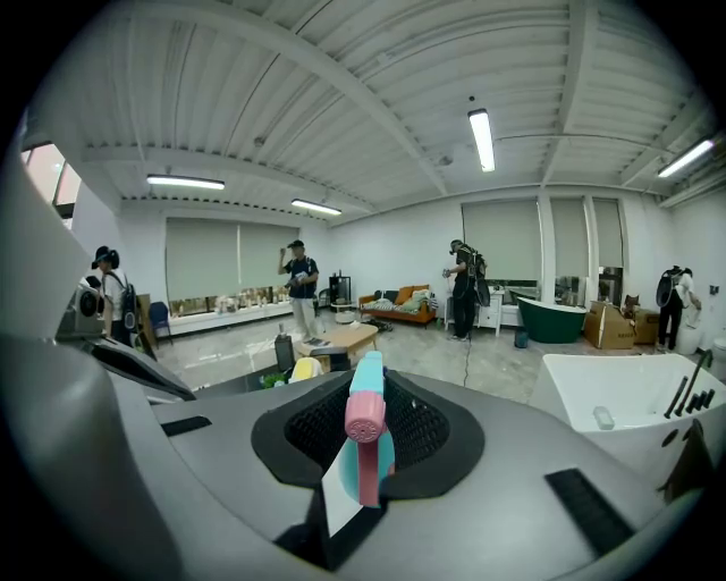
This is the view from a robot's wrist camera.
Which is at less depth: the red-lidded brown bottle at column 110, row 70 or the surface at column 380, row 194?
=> not in the image
